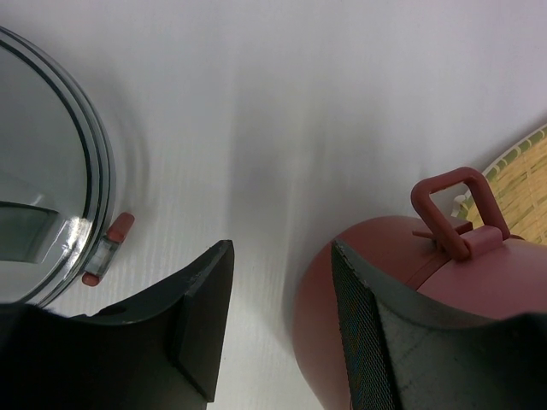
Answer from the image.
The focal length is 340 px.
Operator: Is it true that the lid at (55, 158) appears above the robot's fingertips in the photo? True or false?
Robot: true
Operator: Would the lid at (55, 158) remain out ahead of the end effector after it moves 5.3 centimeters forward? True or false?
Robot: false
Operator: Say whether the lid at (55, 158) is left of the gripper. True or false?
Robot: true
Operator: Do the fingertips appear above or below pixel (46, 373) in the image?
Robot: above
